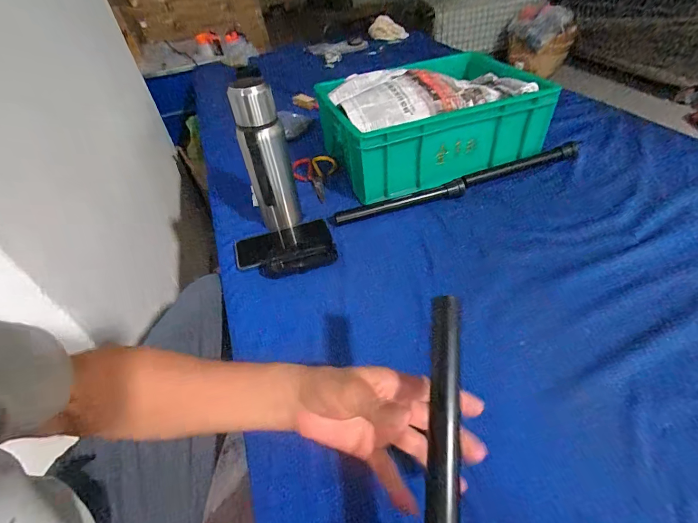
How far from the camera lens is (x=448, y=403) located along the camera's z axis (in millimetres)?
282

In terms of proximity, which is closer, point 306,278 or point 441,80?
point 306,278

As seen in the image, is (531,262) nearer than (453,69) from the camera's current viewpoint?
Yes

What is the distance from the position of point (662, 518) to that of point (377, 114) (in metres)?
0.63

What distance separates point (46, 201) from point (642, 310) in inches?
45.23

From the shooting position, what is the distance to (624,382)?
0.39 meters

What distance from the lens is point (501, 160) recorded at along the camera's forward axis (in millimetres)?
696

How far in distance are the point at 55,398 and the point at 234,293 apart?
253mm

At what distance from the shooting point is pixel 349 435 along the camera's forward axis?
12.56 inches

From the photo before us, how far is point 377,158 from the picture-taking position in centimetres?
61.3

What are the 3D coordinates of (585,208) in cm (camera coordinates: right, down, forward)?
(40.1, -9.0, 60.0)

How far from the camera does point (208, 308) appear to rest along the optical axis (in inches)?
22.21

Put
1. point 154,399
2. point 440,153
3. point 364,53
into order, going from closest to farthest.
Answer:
point 154,399 → point 440,153 → point 364,53

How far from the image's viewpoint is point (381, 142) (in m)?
0.59

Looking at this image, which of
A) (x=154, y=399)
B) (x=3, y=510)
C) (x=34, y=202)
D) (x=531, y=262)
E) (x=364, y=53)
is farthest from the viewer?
(x=364, y=53)

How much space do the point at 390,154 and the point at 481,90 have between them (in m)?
0.25

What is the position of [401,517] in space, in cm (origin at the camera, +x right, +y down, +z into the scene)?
(4.5, 22.0, 30.3)

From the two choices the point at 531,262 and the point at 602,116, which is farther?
the point at 602,116

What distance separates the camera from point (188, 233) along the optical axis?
1.26 meters

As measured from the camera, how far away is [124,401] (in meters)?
0.33

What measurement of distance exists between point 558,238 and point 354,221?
332 mm

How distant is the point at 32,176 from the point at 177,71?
91.0cm

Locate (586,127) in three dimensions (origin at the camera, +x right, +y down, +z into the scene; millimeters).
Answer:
(534, -301, 794)
